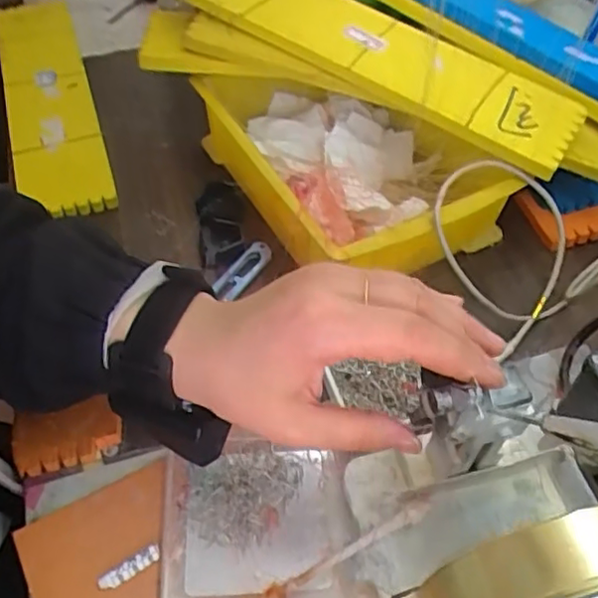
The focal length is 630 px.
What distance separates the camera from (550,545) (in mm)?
196

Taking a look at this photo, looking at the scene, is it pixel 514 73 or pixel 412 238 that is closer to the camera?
pixel 412 238

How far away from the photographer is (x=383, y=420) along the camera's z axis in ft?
0.94

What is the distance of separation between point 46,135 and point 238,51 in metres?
0.20

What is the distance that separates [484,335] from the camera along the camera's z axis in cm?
30.1

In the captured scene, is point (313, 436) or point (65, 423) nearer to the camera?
point (313, 436)

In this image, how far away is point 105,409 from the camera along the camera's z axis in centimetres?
40.4

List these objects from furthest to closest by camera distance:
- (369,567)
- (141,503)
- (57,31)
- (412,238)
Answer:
(57,31)
(412,238)
(141,503)
(369,567)

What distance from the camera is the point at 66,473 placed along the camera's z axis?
0.40 meters

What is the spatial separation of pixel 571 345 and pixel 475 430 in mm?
192

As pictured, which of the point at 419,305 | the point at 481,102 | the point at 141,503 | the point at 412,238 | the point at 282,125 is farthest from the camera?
the point at 282,125

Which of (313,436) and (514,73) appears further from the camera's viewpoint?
(514,73)

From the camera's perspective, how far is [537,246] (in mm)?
532

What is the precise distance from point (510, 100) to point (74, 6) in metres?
0.51

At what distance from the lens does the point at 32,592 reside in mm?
351

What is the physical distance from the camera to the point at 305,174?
519 millimetres

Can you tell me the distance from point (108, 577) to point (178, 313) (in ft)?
0.52

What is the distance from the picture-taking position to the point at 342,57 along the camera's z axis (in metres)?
0.49

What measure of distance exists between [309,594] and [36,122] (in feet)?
1.54

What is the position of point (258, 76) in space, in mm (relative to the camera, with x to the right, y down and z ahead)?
(-33, -184, 522)

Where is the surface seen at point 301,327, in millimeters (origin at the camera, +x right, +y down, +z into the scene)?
(1, 12, 273)

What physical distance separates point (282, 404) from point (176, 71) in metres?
0.34

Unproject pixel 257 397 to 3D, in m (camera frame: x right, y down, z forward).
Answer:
(-0.019, 0.046, 0.292)
